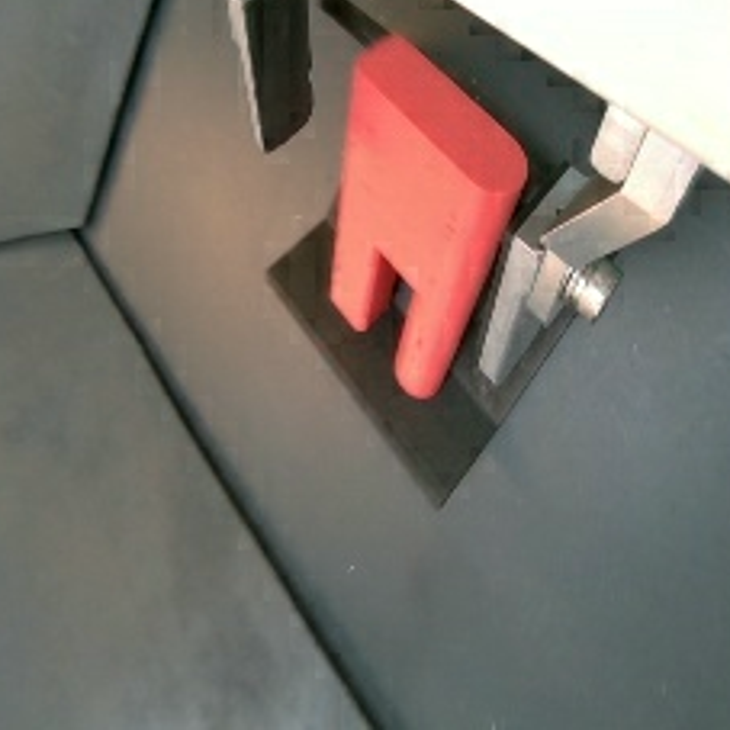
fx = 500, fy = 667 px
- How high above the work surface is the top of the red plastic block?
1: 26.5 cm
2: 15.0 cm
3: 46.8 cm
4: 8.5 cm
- 4
